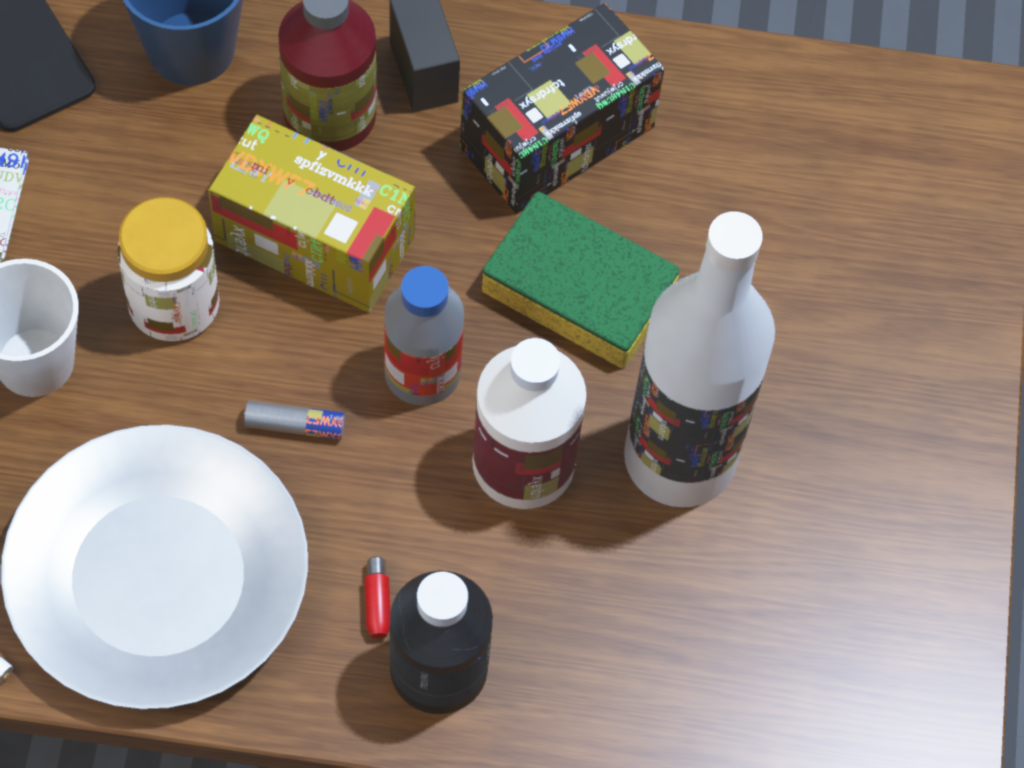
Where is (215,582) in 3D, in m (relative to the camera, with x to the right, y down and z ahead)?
(-0.192, 0.128, 1.651)

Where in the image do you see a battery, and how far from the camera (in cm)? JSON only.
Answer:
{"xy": [294, 419], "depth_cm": 168.9}

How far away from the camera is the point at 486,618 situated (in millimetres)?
1553

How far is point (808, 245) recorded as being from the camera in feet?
5.855

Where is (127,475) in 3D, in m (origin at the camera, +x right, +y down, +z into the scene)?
(-0.252, 0.060, 1.674)

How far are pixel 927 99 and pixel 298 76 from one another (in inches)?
18.11

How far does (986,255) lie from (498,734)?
0.492m

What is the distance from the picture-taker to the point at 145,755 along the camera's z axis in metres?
2.275

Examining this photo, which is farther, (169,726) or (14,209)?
(14,209)

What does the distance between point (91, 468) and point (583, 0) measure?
3.732ft

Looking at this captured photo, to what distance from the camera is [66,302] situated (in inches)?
66.01

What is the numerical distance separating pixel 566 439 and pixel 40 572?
0.350 metres

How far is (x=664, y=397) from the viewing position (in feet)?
5.135

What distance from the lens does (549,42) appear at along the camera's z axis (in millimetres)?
1757

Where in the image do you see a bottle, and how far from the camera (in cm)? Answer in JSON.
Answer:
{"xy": [440, 641], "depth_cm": 153.5}

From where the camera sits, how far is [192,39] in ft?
5.739

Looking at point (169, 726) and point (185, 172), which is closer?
point (169, 726)

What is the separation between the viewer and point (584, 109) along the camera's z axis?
5.690 feet
